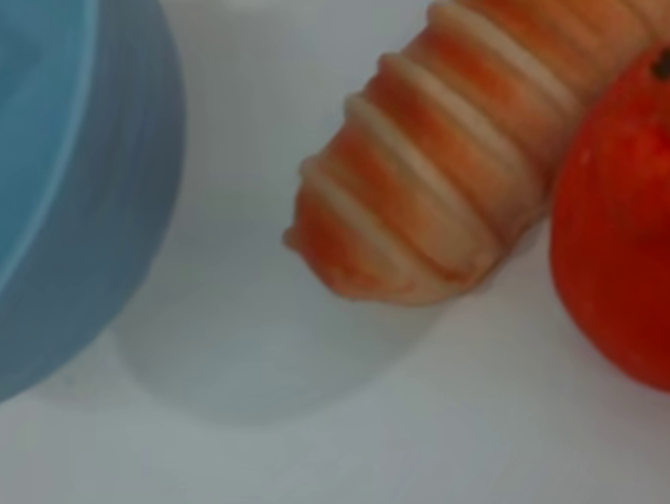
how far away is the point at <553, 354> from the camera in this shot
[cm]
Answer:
26.8 cm
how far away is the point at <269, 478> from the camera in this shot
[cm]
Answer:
29.8 cm
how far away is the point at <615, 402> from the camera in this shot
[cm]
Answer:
25.5 cm
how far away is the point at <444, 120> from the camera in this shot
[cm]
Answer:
26.8 cm
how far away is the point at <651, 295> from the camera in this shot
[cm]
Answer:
21.4 cm
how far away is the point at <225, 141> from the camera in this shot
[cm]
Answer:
36.1 cm
